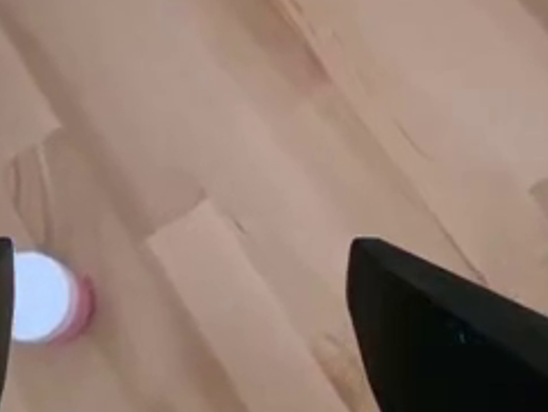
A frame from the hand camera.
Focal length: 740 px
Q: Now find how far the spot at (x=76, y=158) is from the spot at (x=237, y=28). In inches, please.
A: 4.6
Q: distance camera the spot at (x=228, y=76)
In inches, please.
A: 16.3
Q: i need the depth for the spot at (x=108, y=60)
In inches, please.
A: 16.1
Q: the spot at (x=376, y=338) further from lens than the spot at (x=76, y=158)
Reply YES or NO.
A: NO
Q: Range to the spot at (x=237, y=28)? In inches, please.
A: 16.5
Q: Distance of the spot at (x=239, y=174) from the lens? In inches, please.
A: 15.9
